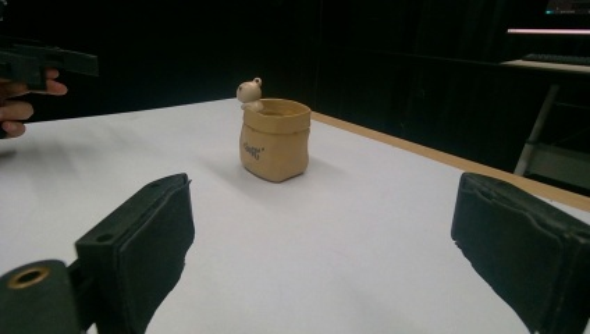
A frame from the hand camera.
Give the depth of the pot relative to the camera.
Answer:
0.32 m
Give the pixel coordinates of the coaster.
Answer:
I can't answer that: there isn't a coaster in the photo.
